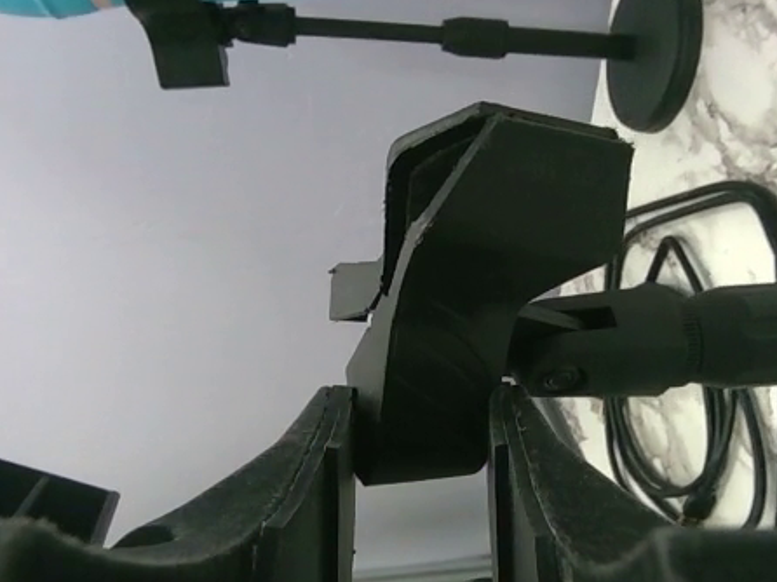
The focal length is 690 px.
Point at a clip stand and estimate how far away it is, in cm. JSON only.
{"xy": [652, 46], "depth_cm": 44.1}
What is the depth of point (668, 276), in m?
0.456
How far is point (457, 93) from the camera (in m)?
0.598
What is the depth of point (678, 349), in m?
0.149
